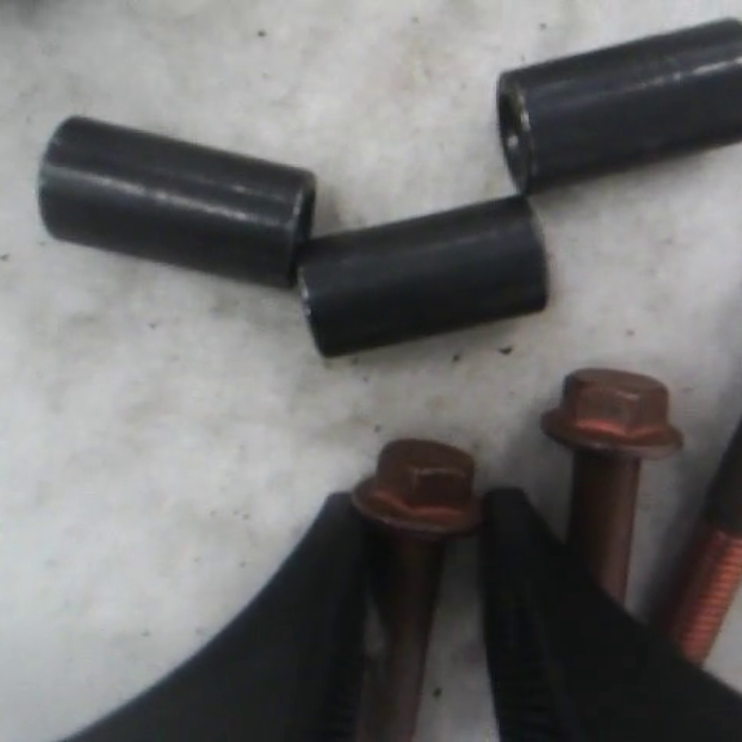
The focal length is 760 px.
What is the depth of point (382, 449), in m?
0.120
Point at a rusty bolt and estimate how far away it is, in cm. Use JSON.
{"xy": [419, 498], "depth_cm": 10.4}
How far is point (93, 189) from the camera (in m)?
0.099
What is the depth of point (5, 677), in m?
0.120
